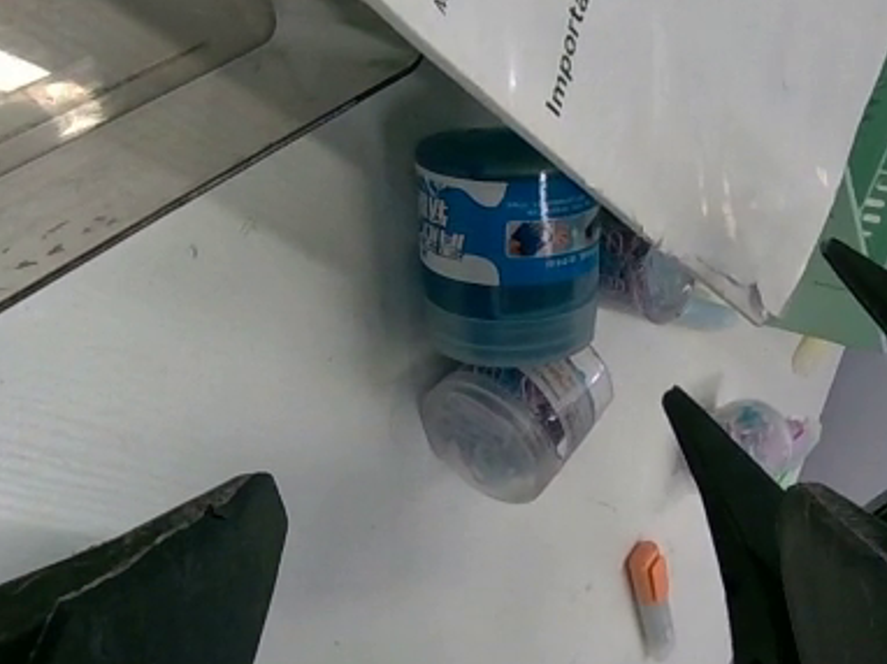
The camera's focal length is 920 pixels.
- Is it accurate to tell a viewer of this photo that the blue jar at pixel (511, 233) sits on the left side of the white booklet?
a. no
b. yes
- b.
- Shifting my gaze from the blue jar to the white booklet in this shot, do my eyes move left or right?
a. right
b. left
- a.
